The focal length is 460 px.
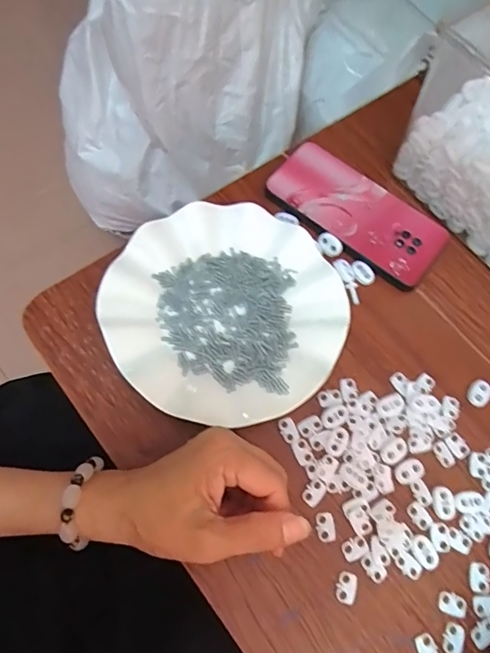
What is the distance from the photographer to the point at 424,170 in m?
0.420

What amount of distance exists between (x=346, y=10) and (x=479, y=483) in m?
0.816

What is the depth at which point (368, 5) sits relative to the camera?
31.70 inches

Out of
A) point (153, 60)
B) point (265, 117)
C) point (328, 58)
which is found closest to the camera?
point (153, 60)

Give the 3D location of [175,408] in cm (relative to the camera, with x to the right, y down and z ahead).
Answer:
(-4.9, 5.8, 32.2)

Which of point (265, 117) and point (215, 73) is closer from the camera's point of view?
point (215, 73)

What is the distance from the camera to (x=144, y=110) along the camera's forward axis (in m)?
0.621

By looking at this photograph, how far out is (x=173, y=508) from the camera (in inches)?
10.44

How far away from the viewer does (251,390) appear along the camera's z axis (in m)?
0.344

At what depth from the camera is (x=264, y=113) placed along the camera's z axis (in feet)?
2.216

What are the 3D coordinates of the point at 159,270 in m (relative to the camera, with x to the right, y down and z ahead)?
(-0.070, -0.046, 0.378)

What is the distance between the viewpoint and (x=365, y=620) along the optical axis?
0.308 metres

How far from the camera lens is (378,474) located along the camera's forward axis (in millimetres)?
338

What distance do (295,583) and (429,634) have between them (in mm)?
95

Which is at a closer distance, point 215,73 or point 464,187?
point 464,187

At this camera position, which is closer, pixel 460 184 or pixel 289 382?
pixel 289 382

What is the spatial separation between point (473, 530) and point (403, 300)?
186 millimetres

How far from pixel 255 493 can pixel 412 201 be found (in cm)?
32.1

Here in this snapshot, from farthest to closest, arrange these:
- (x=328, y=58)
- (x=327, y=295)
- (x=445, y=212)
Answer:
(x=328, y=58)
(x=445, y=212)
(x=327, y=295)

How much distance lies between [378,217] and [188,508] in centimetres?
30.0

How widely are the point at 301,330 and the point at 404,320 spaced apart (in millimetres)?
96

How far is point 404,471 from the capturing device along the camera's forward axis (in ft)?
1.124

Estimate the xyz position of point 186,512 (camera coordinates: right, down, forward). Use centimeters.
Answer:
(-3.4, 10.8, 26.6)
